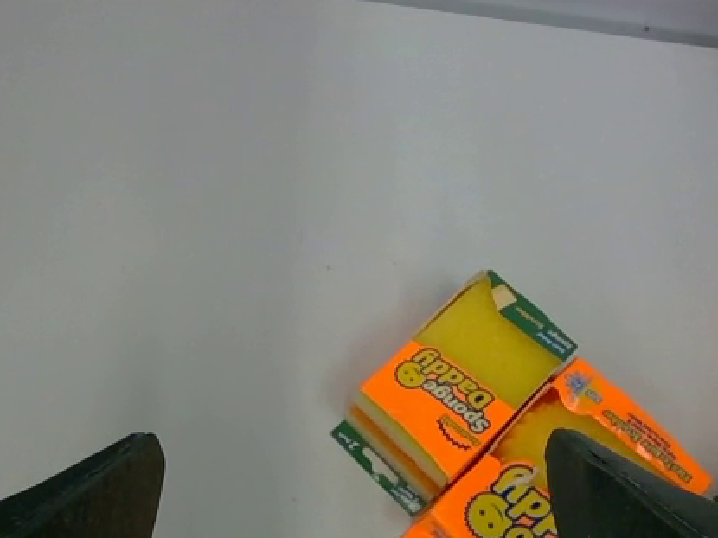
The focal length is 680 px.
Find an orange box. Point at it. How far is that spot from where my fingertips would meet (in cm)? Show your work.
Where the fingertips would meet: pixel (352, 449), depth ≈ 14.9 cm
Orange box: pixel (440, 400), depth ≈ 36.6 cm
Forward = object depth − fingertip depth = 36.6 − 14.9 = 21.7 cm
Right of the fingertips ≈ 4.9 cm
Down from the fingertips ≈ 0.1 cm
Straight-line distance = √(forward² + right² + down²) = √(21.7² + 4.9² + 0.1²) = 22.2 cm
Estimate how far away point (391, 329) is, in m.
0.43
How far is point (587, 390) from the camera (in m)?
0.39
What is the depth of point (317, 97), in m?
0.50
